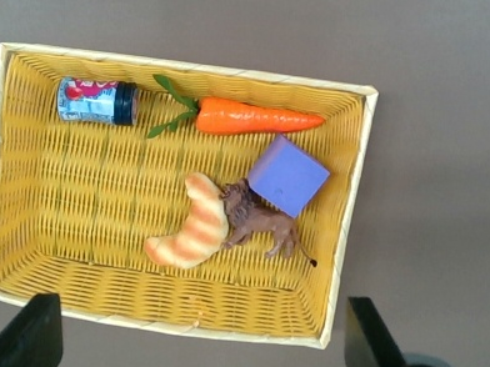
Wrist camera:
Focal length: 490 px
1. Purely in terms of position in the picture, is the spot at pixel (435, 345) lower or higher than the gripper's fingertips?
lower
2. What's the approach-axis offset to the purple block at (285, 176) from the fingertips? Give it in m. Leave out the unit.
0.34
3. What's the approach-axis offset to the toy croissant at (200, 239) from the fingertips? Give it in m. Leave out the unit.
0.37
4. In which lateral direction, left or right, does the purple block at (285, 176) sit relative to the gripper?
right
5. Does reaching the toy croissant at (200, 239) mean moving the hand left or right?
left
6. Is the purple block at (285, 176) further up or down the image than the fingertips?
up
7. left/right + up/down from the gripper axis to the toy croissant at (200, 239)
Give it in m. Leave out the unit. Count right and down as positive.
(-0.03, 0.10)
